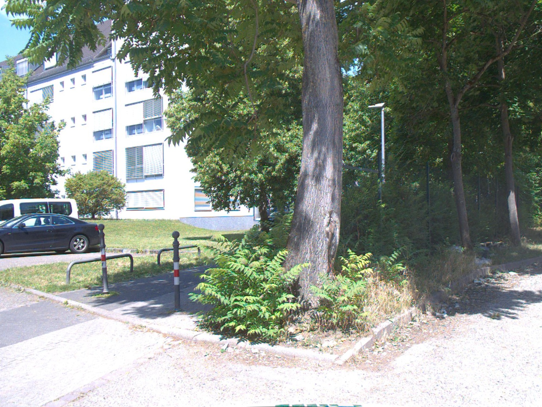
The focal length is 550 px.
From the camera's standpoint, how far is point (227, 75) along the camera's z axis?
7.37 metres

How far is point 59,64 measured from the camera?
25.9 ft

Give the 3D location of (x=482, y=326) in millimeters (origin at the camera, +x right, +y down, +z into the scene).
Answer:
(2465, 1360, 6292)

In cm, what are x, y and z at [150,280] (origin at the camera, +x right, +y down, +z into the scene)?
(-229, 141, 1056)

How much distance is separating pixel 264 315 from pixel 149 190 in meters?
34.8

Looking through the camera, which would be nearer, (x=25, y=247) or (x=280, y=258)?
(x=280, y=258)

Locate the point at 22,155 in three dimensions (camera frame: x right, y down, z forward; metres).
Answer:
(-12.47, -2.31, 27.92)

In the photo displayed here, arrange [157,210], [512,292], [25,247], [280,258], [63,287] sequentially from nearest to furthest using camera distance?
[280,258] < [512,292] < [63,287] < [25,247] < [157,210]

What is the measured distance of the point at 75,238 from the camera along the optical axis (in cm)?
1892

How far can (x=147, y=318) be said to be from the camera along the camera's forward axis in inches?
277

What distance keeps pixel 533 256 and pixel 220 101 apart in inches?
329

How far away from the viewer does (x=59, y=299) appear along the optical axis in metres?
8.67

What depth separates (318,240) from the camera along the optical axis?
6.01 m

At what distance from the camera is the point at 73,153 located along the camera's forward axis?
46.2 metres

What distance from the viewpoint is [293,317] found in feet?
19.8

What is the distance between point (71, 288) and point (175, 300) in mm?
2606

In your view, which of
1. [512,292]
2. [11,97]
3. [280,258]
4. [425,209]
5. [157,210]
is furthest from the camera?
[157,210]

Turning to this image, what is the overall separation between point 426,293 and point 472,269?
9.87ft

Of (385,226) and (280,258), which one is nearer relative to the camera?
(280,258)

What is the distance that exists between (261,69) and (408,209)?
3629 mm

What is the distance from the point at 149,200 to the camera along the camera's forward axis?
129ft

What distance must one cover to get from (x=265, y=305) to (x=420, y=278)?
12.3 ft

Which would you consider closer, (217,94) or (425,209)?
(217,94)
